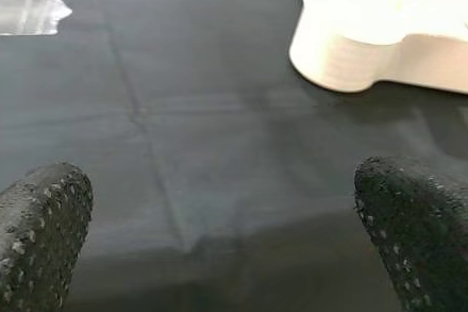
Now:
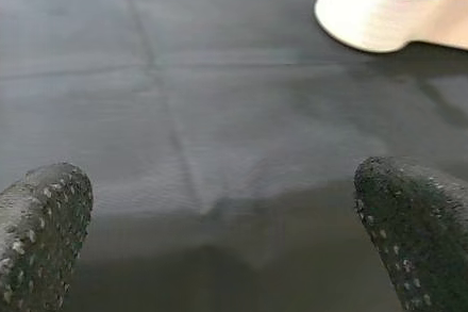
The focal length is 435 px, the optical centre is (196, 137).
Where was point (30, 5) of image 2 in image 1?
[22, 59]
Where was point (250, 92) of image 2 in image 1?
[228, 135]
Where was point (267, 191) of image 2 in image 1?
[245, 229]
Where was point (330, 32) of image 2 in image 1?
[304, 74]
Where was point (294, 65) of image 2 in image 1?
[269, 109]
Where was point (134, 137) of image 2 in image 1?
[120, 182]
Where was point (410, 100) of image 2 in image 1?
[378, 139]
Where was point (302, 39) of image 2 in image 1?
[277, 84]
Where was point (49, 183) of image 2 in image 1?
on the gripper
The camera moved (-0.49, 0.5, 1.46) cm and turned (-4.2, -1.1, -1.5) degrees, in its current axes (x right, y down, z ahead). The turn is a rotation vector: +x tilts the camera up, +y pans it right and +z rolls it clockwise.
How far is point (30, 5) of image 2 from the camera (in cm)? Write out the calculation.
Same point in image 1: (22, 59)
Lens distortion: small
Without the rotation = (22, 59) rotated by (4.2, 1.1, 1.5) degrees = (31, 22)
Disparity in y = 22 − 5 = 17 px
Pixels from centre = 22 − 137 = -115 px
Depth = (focal length × move down − pixels from centre × move ahead) ÷ disparity = (435 × 0.5 − (-115) × 1.46) ÷ 17 = (217.5 − (-167.9)) ÷ 17 = 385.4 ÷ 17 = 22.7 cm
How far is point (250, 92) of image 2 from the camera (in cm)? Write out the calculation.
Same point in image 1: (228, 135)
Lens distortion: small
Without the rotation = (228, 135) rotated by (4.2, 1.1, 1.5) degrees = (237, 104)
Disparity in x = 237 − 250 = -13 px
Pixels from centre = 237 − 196 = 41 px
Depth = (focal length × move right − pixels from centre × move ahead) ÷ disparity = (435 × (-0.49) − 41 × 1.46) ÷ (-13) = (-213.15 − 59.86) ÷ (-13) = -273.01 ÷ (-13) = 21.0 cm
